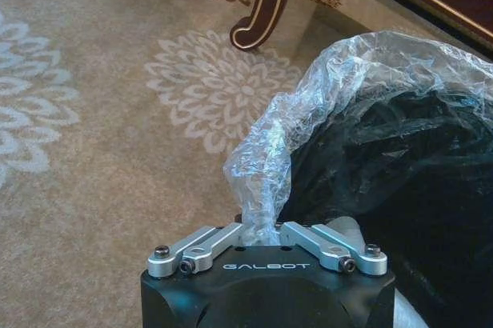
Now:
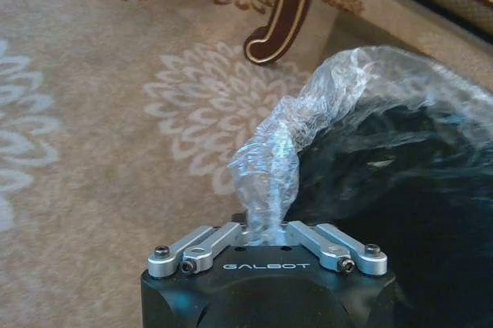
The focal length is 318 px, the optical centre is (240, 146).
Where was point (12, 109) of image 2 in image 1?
[38, 80]
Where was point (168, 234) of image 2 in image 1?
[170, 180]
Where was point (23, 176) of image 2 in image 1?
[53, 132]
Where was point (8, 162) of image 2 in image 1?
[40, 121]
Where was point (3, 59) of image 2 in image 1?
[27, 39]
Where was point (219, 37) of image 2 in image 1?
[209, 25]
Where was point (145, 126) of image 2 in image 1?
[147, 97]
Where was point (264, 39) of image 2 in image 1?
[248, 28]
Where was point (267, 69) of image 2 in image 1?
[251, 54]
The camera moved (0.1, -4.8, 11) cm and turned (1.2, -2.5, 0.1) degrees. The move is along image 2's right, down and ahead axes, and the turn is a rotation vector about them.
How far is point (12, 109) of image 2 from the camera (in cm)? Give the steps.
Match in image 1: (38, 80)
Lens distortion: small
Corrected for the turn = (38, 80) rotated by (-1.2, 2.5, -0.1) degrees = (58, 89)
Parallax in x = 58 − 12 = 46 px
Pixels from centre = 58 − 240 = -182 px
Depth = (focal length × move right − pixels from centre × move ahead) / parallax = (318 × 0.1 − (-182) × 11) / 46 = (31.8 − (-2002)) / 46 = 2033.8 / 46 = 44.2 cm
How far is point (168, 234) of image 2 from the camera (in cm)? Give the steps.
Match in image 1: (170, 180)
Lens distortion: small
Corrected for the turn = (170, 180) rotated by (-1.2, 2.5, -0.1) degrees = (184, 187)
Parallax in y = 187 − 234 = -47 px
Pixels from centre = 187 − 146 = 41 px
Depth = (focal length × move down − pixels from centre × move ahead) / parallax = (318 × (-4.8) − 41 × 11) / (-47) = (-1526.4 − 451) / (-47) = -1977.4 / (-47) = 42.1 cm
